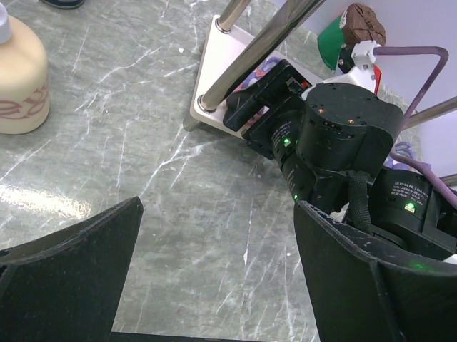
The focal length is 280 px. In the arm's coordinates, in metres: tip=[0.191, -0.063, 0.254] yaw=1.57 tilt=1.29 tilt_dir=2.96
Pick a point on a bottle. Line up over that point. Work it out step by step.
Bottle: pixel (24, 81)
Spot straight below the gripper: (117, 243)
Error right in the picture ≈ -0.119 m
Error up in the picture ≈ 0.123 m
Picture right, in the arm's axes = (cos(yaw), sin(yaw)) = (cos(1.57), sin(1.57)) = (0.001, 1.000)
Picture up, in the arm's axes = (-sin(yaw), cos(yaw)) = (-1.000, 0.001)
Move = error right × picture right + error up × picture up = -0.119 × (0.001, 1.000) + 0.123 × (-1.000, 0.001) = (-0.123, -0.119) m
Goal = tip + move = (0.191, -0.063) + (-0.123, -0.119) = (0.068, -0.182) m
Distance to move = √((-0.123)² + (-0.119)²) = 0.171 m
Lined up before moving (within 0.02 m)? 0.171 ≥ 0.02, so no
